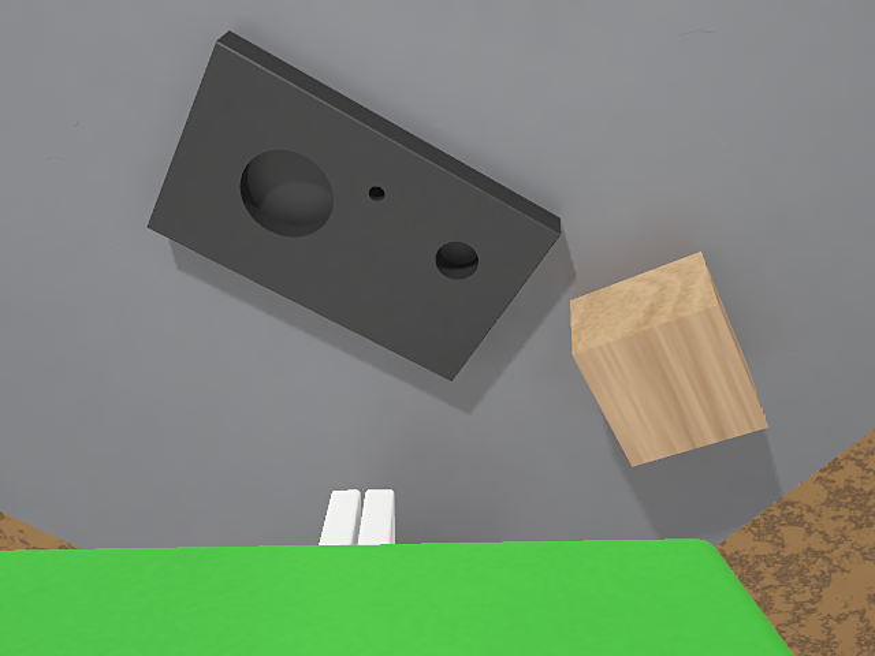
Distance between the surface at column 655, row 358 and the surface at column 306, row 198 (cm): 12.9
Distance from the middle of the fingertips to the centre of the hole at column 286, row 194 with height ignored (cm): 5.6
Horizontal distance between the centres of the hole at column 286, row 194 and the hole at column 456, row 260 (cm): 6.1
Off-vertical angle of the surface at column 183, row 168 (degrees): 90
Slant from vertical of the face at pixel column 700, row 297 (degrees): 0
